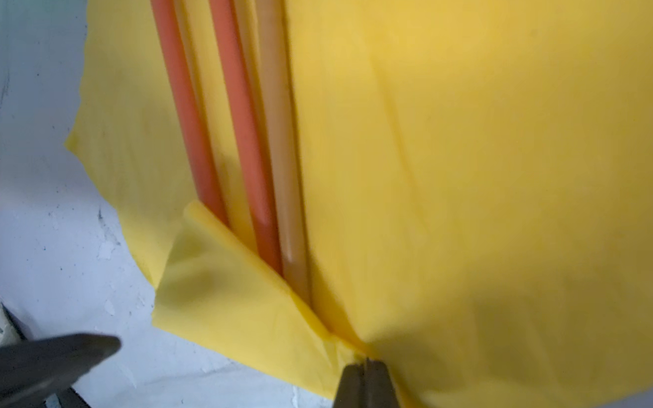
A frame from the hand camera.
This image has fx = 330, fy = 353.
In camera coordinates, pixel x=430, y=255 has a depth of 3.0 in.
Measured in 3D, the distance from pixel x=236, y=194 to pixel x=56, y=131 is 6.9 in.
Measured from the camera, the farther of pixel x=193, y=36 and pixel x=130, y=227 is pixel x=130, y=227.
In the real scene, pixel x=515, y=400 and pixel x=63, y=61 are separated by 9.4 in, point to point.
Seen from the camera, of pixel x=515, y=400 and pixel x=63, y=61 the further one is pixel x=63, y=61.
From pixel x=130, y=227 to pixel x=430, y=255 it is 6.1 in.
